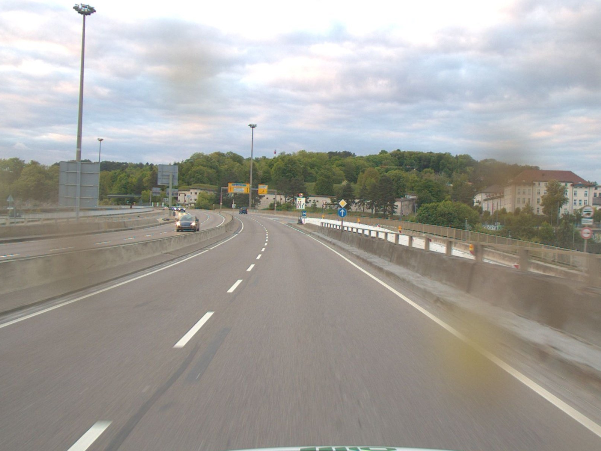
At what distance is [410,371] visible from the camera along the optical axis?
20.7ft

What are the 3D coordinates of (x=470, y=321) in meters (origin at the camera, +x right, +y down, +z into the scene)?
(2.71, 1.46, 9.62)

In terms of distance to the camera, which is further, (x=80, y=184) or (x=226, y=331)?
(x=80, y=184)

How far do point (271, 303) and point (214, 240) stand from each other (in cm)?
2878

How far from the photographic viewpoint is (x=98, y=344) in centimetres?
770

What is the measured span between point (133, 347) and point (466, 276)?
7.33 m

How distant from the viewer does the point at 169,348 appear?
24.5 feet

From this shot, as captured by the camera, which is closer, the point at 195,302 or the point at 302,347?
the point at 302,347

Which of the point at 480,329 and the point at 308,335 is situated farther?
the point at 480,329

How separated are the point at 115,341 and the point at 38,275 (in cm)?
602

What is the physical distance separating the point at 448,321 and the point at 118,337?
16.2 ft

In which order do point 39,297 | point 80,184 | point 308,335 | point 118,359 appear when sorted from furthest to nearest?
1. point 80,184
2. point 39,297
3. point 308,335
4. point 118,359

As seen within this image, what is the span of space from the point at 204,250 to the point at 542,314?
935 inches

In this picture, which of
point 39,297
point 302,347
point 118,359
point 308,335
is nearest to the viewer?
point 118,359

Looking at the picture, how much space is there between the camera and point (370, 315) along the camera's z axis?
10.0 meters

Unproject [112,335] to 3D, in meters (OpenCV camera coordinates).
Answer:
(-2.54, 1.41, 8.29)

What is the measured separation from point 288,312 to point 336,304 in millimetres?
1156

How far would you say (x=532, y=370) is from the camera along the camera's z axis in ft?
21.1

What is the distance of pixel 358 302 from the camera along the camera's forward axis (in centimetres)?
1189

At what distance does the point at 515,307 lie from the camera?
9508 millimetres

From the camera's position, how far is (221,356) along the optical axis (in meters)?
6.89

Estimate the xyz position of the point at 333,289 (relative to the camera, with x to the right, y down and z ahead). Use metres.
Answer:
(0.77, 1.42, 14.21)

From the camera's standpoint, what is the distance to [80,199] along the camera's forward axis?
49939 mm
